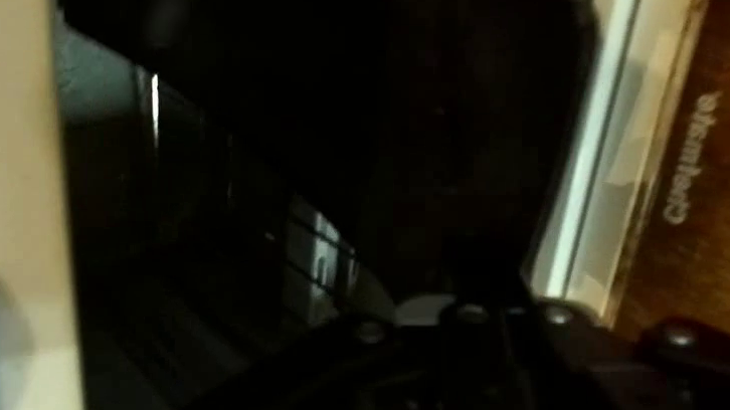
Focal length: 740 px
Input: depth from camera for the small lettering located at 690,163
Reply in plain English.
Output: From the viewpoint of this photo, the small lettering located at 690,163 is 8.1in away.
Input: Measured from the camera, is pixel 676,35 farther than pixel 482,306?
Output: Yep.
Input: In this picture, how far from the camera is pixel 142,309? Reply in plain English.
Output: In camera coordinates, pixel 142,309 has a depth of 13.5in.
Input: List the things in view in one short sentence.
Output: In view are a dark glossy surface, a cream vertical edge, a pale slanted strip, a brown surface with light lettering, and black gripper parts with round fasteners.
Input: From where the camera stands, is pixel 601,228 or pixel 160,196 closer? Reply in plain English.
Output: Measured from the camera, the closer of pixel 601,228 and pixel 160,196 is pixel 601,228.
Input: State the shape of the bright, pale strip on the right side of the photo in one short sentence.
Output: It is long, narrow and straight, running at a slant.
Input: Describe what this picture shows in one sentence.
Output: A dim, blurry close-up shows a large dark, glossy surface with faint reflections, cream-coloured edging on the left, a pale strip and a brown lettered surface on the right, and black gripper parts along the bottom.
